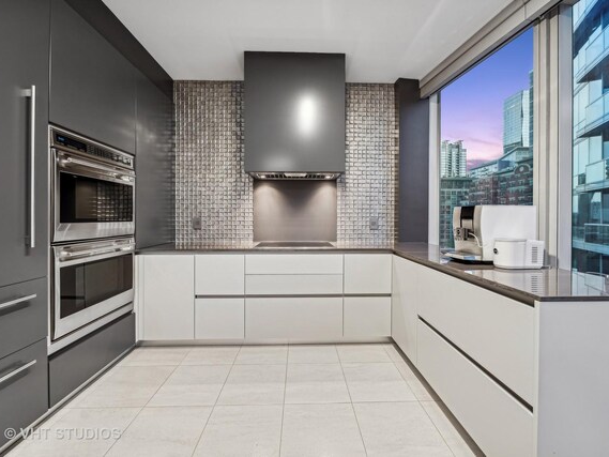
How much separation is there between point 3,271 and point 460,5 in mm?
2823

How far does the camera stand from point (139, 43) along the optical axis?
2.99m

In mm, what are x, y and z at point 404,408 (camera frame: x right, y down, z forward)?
(551, 994, 2146)

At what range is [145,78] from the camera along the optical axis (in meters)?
3.14

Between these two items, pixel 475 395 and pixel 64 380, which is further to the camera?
pixel 64 380

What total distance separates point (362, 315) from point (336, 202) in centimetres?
116

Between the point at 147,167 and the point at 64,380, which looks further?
the point at 147,167

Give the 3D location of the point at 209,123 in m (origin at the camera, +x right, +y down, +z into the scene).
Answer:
(-0.91, -1.01, 3.76)

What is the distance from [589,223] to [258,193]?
2679mm

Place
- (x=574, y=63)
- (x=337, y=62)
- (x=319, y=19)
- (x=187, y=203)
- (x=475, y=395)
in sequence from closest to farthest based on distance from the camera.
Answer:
(x=475, y=395) → (x=574, y=63) → (x=319, y=19) → (x=337, y=62) → (x=187, y=203)

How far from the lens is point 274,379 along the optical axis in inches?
100

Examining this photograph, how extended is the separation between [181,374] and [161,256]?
950mm

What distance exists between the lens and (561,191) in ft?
6.82

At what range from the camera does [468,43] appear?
9.37 feet

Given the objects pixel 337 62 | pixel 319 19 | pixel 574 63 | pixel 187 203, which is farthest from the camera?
pixel 187 203

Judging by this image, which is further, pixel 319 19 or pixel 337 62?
pixel 337 62

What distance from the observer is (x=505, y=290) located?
1.47 m

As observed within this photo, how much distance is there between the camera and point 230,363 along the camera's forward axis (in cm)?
284

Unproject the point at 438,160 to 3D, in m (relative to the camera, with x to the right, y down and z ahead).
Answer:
(1.29, -0.66, 3.75)

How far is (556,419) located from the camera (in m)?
1.27

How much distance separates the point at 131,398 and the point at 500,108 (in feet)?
9.96

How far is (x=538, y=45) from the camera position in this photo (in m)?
2.20

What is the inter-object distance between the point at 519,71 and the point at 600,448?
2.16 meters
